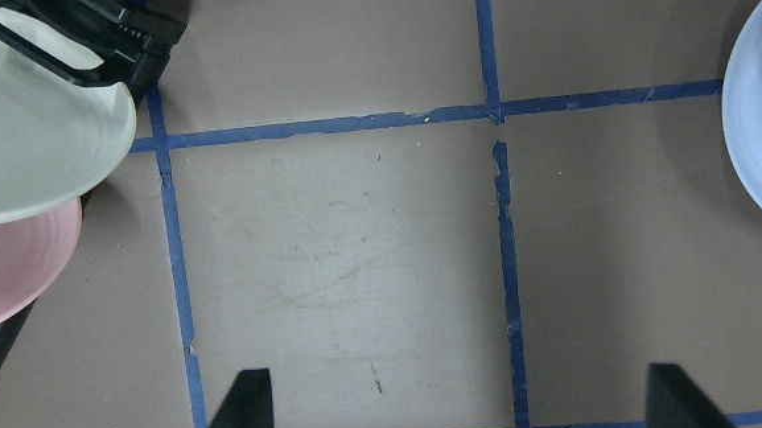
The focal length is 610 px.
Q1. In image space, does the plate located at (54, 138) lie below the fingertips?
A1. no

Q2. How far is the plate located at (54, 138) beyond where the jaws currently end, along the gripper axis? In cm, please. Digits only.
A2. 22.5

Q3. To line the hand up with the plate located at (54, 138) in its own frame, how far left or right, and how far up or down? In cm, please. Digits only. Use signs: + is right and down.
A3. [-23.3, -4.6]

